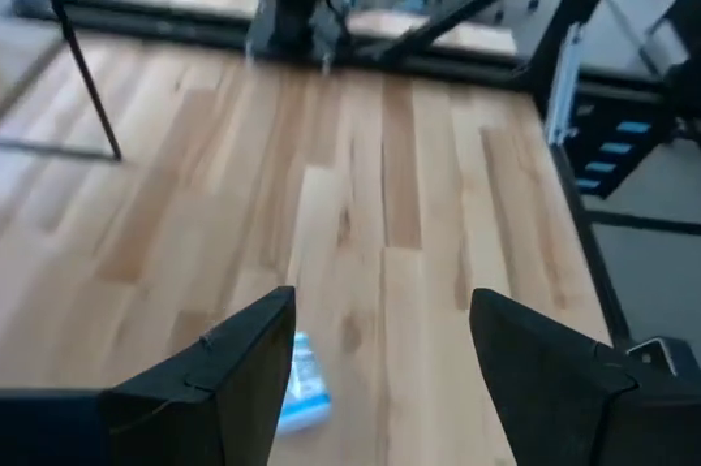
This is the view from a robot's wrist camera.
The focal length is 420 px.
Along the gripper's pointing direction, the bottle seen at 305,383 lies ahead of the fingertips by 15.3 cm.
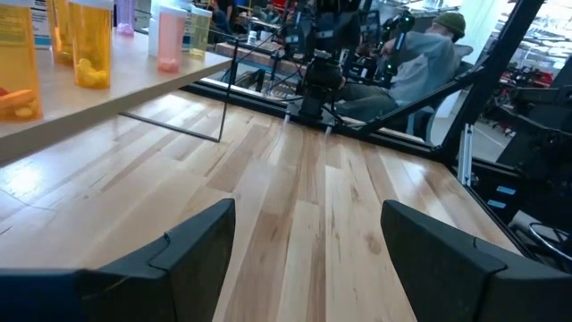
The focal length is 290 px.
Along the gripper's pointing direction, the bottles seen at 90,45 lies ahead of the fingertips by 12.3 cm.
